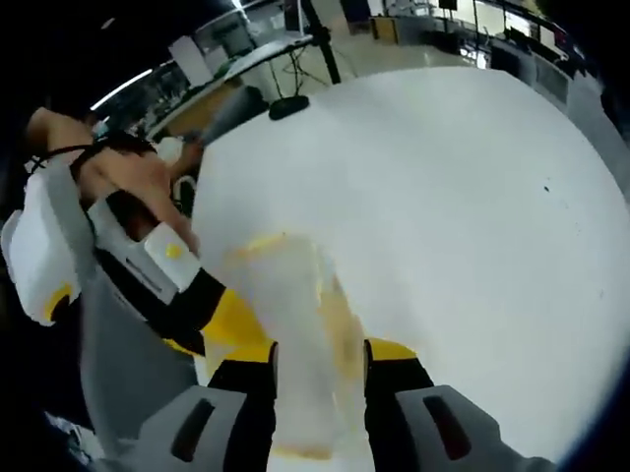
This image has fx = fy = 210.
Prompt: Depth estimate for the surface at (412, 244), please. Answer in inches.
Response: Its depth is about 8 inches.

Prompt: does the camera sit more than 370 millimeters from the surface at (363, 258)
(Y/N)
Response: N.

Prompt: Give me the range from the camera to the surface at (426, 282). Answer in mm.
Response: About 190 millimeters.

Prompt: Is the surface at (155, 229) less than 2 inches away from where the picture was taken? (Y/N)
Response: N.

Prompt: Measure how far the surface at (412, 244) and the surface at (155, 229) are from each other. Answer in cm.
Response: The distance is about 23 centimeters.

